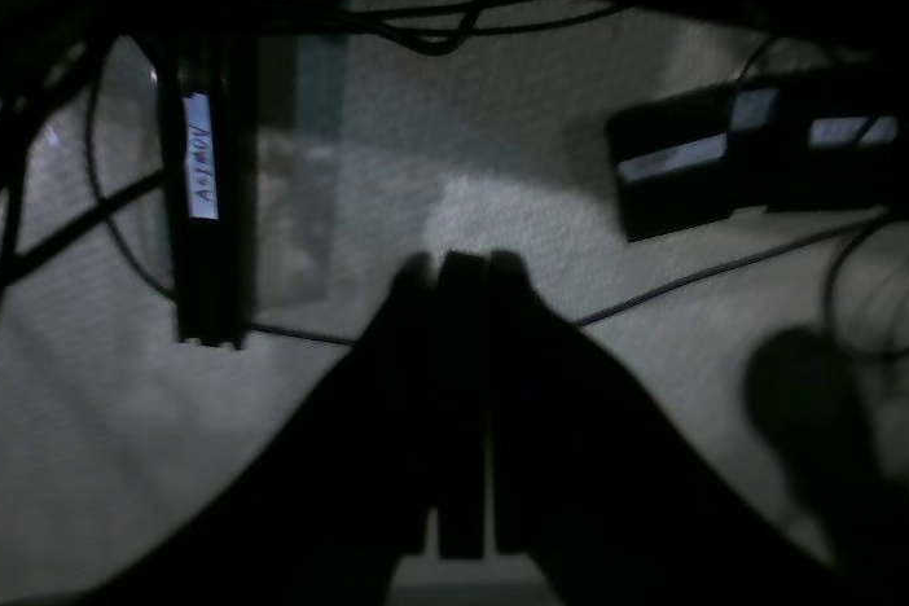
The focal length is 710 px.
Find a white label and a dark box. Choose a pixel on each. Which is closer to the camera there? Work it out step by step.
White label: at (205, 156), depth ≈ 47.6 cm
Dark box: at (716, 156), depth ≈ 56.5 cm
Depths: 47.6 < 56.5
Answer: white label
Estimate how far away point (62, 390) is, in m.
0.598
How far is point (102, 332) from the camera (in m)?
0.570
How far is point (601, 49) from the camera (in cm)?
53.0
